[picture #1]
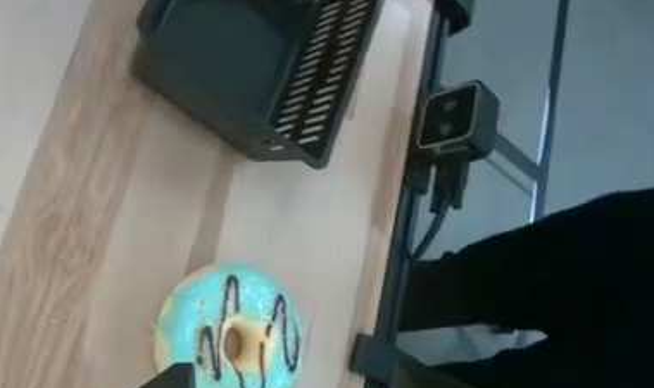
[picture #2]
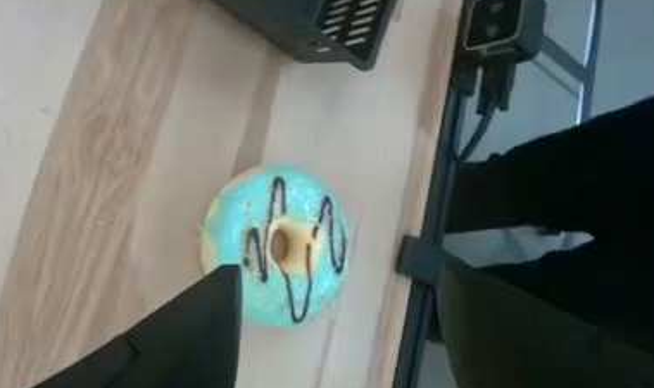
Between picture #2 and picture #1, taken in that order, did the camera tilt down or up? up
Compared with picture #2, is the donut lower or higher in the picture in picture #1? lower
